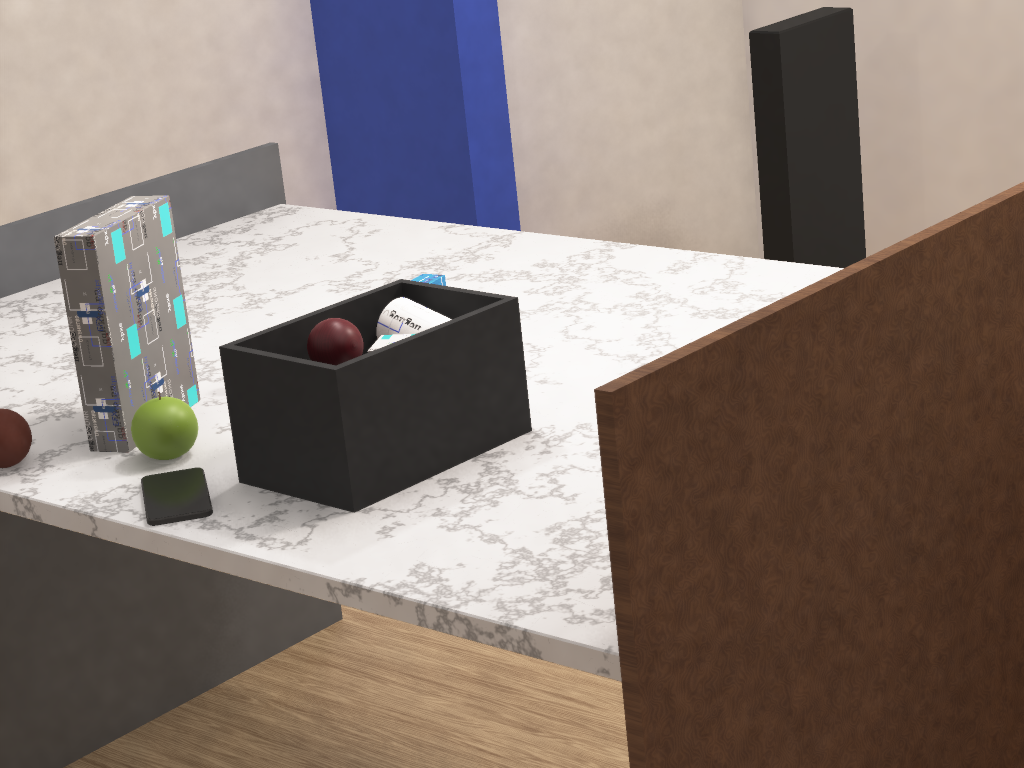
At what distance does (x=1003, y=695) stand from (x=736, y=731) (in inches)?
21.93

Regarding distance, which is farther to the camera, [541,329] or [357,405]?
[541,329]

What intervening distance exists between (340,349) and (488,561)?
394 mm

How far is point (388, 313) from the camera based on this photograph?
8.898 feet

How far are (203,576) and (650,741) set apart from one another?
6.615ft

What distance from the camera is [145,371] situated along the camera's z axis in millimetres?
2839

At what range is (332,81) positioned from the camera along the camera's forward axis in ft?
17.720

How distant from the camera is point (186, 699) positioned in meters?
4.016

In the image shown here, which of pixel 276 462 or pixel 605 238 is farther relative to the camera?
pixel 605 238

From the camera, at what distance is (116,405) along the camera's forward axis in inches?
109.68

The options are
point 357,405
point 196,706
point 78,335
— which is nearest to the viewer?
point 357,405

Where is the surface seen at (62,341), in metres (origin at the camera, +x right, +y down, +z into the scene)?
(-0.666, -0.063, 3.318)

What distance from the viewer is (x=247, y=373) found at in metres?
2.584

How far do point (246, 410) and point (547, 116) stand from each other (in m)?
3.271

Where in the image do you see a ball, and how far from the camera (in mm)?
(334,342), 2618 mm

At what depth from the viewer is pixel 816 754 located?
7.686 feet

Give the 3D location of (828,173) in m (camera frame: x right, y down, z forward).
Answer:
(0.690, -0.459, 4.883)

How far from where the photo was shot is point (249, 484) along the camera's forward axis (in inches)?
104.15
